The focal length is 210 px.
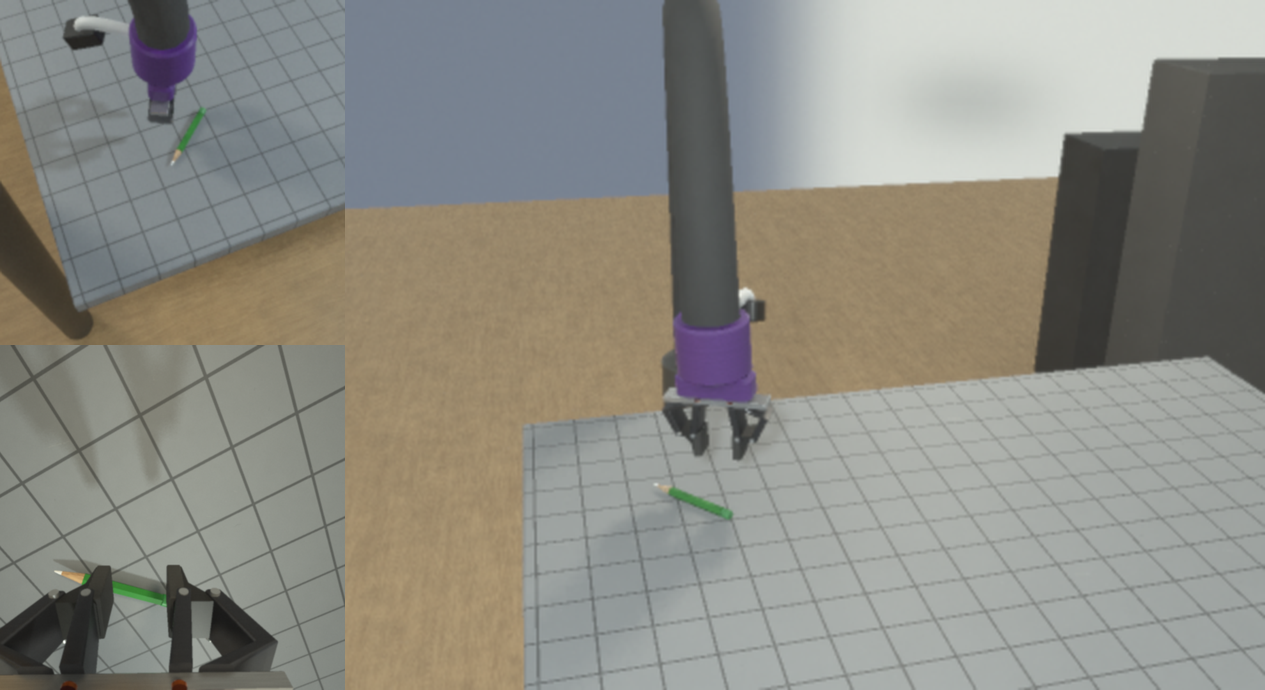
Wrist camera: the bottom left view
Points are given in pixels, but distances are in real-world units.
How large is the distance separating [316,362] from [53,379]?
163mm

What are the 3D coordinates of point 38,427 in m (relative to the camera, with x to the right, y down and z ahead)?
(-0.087, -0.058, 0.132)

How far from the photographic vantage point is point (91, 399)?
0.429 feet

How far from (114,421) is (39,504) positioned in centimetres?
8.0

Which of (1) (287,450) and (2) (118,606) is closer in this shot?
(1) (287,450)

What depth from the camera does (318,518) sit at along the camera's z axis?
0.18 meters

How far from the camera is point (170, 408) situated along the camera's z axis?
0.14 meters

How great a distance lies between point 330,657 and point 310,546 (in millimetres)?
147

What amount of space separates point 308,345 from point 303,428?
0.05 meters

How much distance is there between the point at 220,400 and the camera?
141mm

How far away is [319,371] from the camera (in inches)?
5.65

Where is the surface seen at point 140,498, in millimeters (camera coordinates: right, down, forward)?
(-24, -14, 157)

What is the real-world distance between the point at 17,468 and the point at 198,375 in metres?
0.13

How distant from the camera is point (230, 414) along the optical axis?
14.5 cm

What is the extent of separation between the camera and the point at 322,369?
143 mm

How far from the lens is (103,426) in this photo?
0.449 ft

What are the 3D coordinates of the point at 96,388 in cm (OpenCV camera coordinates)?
(-4.7, -7.9, 12.9)

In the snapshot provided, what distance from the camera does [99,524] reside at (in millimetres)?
159

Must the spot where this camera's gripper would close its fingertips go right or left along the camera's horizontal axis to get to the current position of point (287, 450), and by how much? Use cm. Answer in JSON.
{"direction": "right", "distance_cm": 10.1}

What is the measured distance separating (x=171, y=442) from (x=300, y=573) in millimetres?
160

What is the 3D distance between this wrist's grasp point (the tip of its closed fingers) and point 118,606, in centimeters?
7.6
